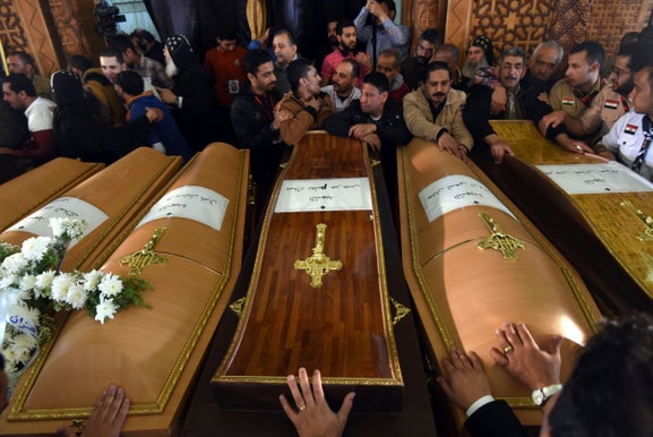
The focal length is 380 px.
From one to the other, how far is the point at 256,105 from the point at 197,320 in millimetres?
1969

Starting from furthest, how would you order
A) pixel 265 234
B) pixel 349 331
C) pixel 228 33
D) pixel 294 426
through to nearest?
pixel 228 33 → pixel 265 234 → pixel 349 331 → pixel 294 426

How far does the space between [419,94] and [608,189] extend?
153cm

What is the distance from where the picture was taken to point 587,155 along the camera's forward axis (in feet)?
8.36

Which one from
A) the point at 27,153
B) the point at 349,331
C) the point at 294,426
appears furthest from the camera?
the point at 27,153

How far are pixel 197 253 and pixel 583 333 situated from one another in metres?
1.73

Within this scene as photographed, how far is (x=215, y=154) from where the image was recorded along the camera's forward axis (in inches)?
116

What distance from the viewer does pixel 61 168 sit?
2.89 metres

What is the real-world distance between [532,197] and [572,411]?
2.00 m

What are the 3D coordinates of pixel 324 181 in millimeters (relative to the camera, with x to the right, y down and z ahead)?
(-15, -248, 2499)

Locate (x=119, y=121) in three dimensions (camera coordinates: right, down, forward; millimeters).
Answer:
(-2136, -1002, 3853)

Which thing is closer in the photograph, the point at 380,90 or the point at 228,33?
the point at 380,90

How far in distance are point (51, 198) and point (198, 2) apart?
11.7 ft

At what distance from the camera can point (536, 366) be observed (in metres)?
1.25

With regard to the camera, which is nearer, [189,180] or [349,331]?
[349,331]

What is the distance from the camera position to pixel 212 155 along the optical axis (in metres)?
2.92

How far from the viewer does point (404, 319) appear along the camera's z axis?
1551 mm

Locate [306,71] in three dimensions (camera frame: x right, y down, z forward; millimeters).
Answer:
(-161, -1157, 2926)

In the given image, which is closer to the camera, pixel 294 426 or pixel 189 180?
pixel 294 426

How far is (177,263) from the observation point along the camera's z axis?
182 cm

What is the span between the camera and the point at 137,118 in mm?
3140

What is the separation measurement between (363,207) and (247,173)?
43.0 inches

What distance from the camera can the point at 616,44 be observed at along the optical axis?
14.3 ft
